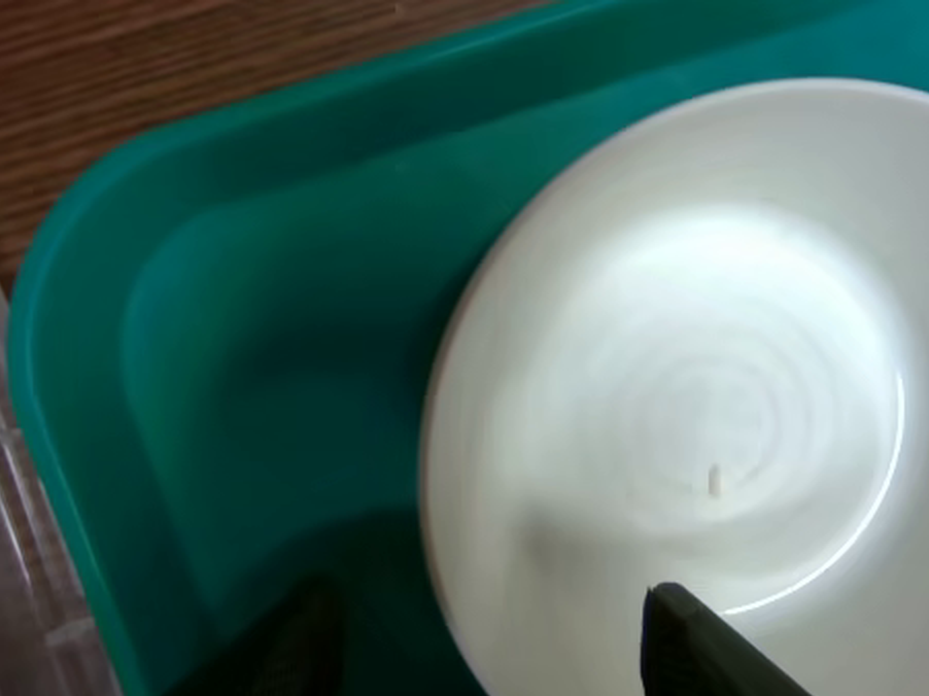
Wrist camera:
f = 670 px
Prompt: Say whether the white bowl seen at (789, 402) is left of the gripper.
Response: No

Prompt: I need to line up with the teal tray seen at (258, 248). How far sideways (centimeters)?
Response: Should be 5.1 centimeters to the left.

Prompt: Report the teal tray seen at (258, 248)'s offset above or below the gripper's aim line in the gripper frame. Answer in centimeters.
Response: Move 3.3 centimeters up.

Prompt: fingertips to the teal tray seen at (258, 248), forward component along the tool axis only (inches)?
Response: That'd be 2.8 inches.

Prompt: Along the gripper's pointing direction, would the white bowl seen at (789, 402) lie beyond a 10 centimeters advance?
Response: No

